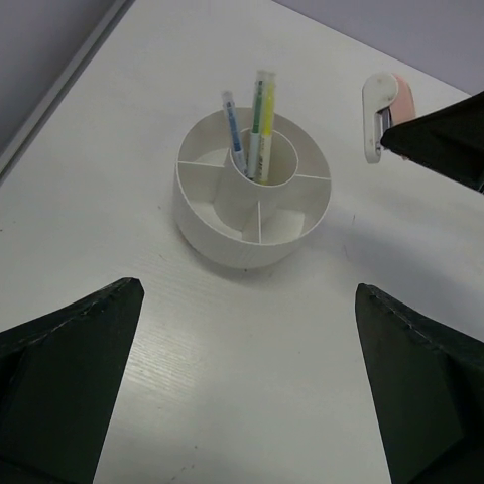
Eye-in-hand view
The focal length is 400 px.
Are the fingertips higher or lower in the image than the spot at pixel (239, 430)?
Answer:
higher
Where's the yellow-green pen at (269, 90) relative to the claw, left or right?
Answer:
right
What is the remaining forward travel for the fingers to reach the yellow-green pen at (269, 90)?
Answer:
22.3 cm
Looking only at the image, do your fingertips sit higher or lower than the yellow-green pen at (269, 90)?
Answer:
lower
